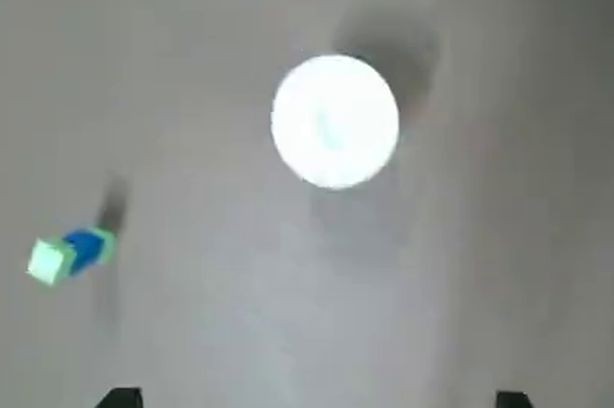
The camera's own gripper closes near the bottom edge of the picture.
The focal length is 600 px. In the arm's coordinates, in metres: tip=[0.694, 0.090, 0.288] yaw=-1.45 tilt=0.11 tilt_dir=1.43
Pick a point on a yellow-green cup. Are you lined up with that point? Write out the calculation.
Yellow-green cup: pixel (335, 121)
Where the gripper would land: (389, 236)
Gap right in the picture ≈ -0.025 m
Gap up in the picture ≈ 0.080 m
Picture right, in the arm's axes = (cos(yaw), sin(yaw)) = (cos(-1.45), sin(-1.45)) = (0.121, -0.993)
Picture up, in the arm's axes = (-sin(yaw), cos(yaw)) = (0.993, 0.121)
Move = gap right * picture right + gap up * picture up = -0.025 * (0.121, -0.993) + 0.080 * (0.993, 0.121) = (0.076, 0.035) m
New position = tip + move = (0.694, 0.090) + (0.076, 0.035) = (0.770, 0.125) m
Distance to move = sqrt(0.076^2 + 0.035^2) = 0.084 m
Lined up (within 0.02 m)? 0.084 >= 0.02, so no
